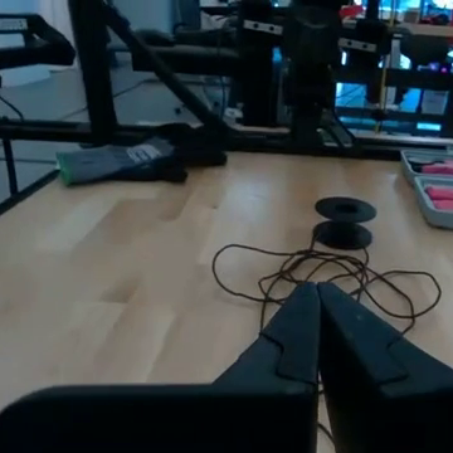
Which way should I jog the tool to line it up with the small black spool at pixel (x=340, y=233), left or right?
right
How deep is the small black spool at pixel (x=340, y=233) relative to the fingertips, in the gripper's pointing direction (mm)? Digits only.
340
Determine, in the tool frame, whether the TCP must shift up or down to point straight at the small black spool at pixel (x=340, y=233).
down
